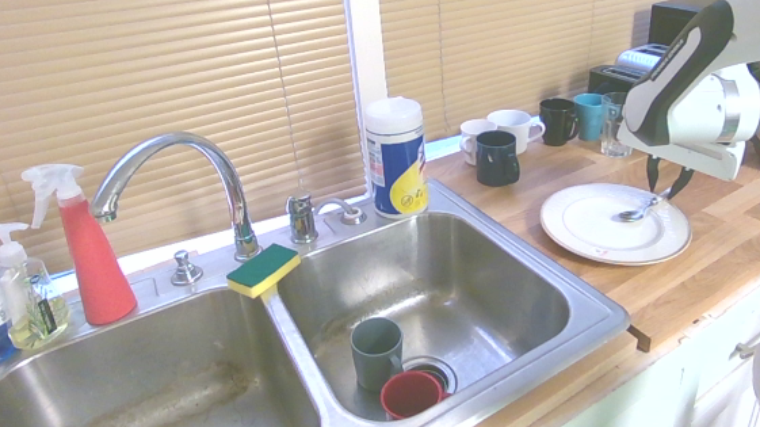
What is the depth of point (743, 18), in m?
0.554
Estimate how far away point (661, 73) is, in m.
0.674
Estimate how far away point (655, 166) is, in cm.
95.1
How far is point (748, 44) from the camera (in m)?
0.559
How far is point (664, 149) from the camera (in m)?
0.910
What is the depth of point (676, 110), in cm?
70.0
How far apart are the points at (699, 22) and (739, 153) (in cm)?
33.1
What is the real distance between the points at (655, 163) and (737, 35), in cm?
42.3
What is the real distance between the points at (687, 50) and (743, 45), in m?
0.064
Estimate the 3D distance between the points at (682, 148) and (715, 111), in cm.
19.7
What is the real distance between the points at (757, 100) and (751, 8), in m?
0.203
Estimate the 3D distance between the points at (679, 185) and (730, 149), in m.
0.134
